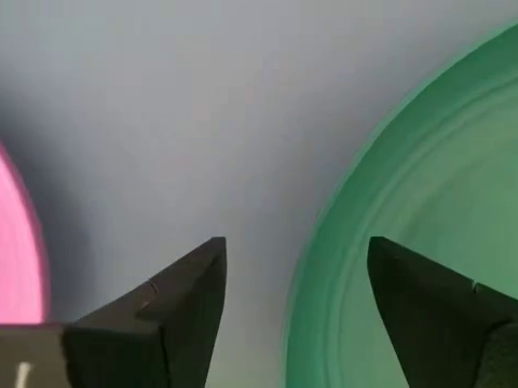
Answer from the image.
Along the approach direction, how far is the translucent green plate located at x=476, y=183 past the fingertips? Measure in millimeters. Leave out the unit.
30
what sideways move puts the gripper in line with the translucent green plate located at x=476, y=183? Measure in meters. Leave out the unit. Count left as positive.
-0.070
